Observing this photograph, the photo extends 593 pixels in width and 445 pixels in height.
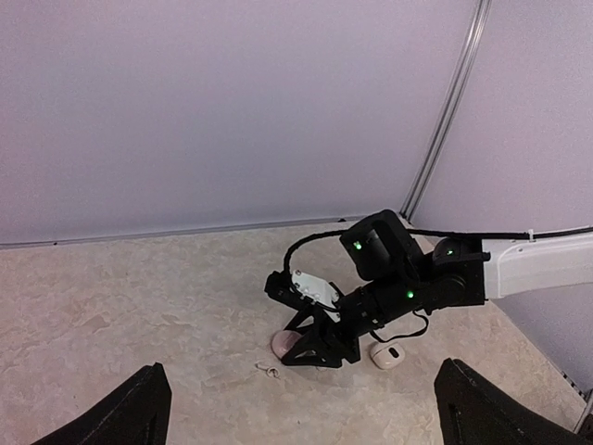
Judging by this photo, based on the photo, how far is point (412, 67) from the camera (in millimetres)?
674

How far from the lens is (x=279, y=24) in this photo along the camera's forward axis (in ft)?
1.632

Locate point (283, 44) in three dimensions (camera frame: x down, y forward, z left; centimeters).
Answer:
(-31.7, 52.4, 2.4)

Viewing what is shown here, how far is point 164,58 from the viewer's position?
447 millimetres

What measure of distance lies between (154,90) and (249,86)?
16.8 centimetres

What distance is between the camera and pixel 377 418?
37.7 cm

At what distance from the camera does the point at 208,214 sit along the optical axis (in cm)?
65.8

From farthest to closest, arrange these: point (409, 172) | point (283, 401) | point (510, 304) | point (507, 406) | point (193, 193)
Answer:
point (409, 172) → point (510, 304) → point (193, 193) → point (283, 401) → point (507, 406)

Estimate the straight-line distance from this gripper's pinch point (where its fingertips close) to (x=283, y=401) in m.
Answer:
0.334

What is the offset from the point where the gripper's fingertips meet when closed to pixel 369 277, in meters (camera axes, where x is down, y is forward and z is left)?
(0.014, 0.287, -0.084)

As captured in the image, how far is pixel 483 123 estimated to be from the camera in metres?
0.720

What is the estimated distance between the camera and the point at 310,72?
0.580 metres

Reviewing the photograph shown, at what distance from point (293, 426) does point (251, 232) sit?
0.409 metres

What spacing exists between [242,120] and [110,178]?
26.3 centimetres

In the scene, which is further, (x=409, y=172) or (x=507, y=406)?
(x=409, y=172)

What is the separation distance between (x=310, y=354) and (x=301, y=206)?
0.420 meters

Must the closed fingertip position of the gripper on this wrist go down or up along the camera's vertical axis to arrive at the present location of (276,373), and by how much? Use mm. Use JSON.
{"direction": "down", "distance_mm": 151}

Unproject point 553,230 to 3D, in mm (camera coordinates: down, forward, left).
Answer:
(17, 580, -577)

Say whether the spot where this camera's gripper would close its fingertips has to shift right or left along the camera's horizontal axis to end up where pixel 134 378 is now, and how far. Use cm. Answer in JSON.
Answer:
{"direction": "left", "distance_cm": 4.9}

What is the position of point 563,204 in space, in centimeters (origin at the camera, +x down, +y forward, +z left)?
(-4.1, 55.6, -58.9)

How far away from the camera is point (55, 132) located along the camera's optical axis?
1.377 ft

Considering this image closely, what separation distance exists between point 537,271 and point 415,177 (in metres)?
0.669

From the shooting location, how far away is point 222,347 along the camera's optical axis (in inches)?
16.77

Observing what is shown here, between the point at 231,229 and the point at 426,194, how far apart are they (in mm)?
574

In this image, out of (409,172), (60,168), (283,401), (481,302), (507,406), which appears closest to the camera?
(507,406)

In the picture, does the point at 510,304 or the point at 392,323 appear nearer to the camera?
the point at 392,323

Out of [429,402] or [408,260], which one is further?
[429,402]
